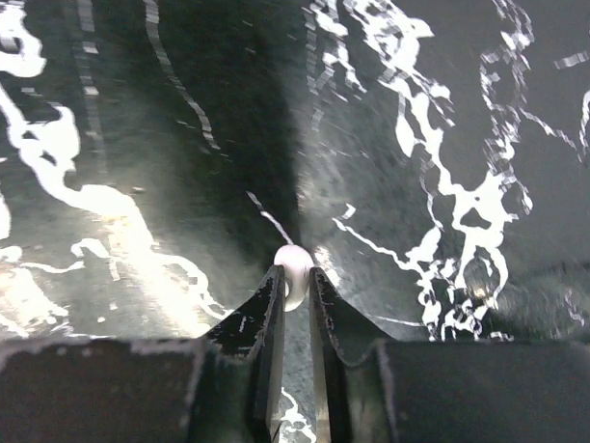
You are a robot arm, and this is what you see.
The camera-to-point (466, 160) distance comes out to 16.9 cm.
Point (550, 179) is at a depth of 17.7 cm.
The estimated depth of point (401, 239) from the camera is 17.5 cm.
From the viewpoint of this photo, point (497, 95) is 16.3 cm away.
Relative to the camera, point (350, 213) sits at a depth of 16.8 cm.
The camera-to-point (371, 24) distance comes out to 14.8 cm.
